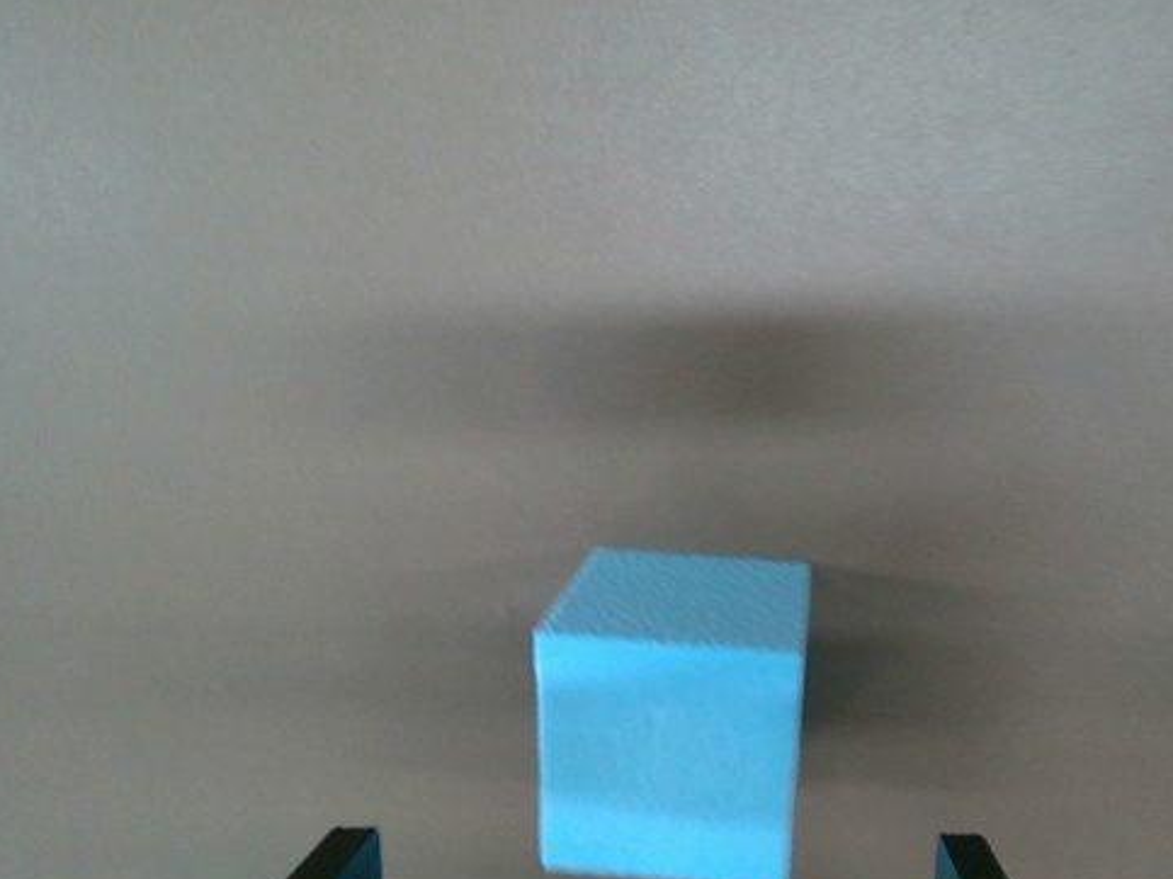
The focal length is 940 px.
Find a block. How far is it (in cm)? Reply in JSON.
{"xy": [673, 717], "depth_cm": 20.3}
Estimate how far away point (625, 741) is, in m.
0.21
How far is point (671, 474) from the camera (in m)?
0.26
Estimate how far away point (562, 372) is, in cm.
25.5
